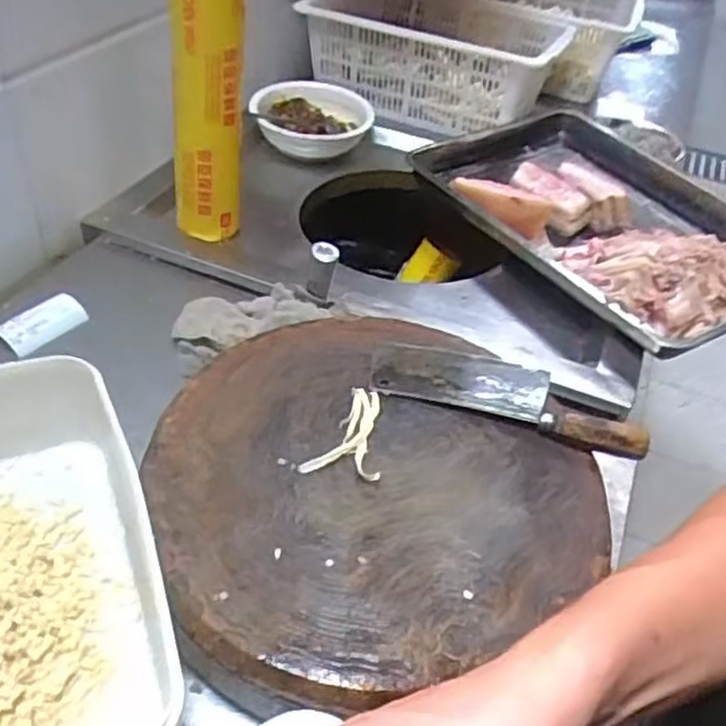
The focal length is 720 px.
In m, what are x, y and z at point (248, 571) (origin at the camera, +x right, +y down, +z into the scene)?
(-0.091, 0.165, 0.572)

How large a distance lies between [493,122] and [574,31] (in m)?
0.33

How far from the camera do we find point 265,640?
53.2cm

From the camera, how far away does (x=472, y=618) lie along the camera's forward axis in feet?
1.83

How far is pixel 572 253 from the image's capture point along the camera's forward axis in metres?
1.08

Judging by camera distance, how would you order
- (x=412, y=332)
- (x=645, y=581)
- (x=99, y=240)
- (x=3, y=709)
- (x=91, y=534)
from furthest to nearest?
1. (x=99, y=240)
2. (x=412, y=332)
3. (x=91, y=534)
4. (x=3, y=709)
5. (x=645, y=581)

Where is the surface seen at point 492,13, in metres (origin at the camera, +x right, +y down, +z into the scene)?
(0.290, -0.782, 1.613)

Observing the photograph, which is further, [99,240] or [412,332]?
[99,240]

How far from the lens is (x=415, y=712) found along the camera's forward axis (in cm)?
25.1

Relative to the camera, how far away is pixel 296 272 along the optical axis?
1045mm

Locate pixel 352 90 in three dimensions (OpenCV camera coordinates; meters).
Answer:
(-0.020, -0.515, 1.363)

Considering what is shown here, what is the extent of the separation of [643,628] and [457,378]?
47.9cm

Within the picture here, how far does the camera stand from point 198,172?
0.99 metres

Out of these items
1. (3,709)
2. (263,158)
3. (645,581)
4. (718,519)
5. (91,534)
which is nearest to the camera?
(645,581)

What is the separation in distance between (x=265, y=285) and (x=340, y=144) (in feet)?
1.39

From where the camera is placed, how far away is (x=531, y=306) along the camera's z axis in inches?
39.58

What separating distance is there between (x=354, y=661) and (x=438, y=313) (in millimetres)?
565

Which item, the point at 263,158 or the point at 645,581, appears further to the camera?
the point at 263,158

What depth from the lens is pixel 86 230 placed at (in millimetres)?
1031

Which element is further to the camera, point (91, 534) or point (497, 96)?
point (497, 96)

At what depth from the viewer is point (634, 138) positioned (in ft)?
4.48

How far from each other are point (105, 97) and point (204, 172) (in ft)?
0.85

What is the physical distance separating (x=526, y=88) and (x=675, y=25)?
1.07 metres
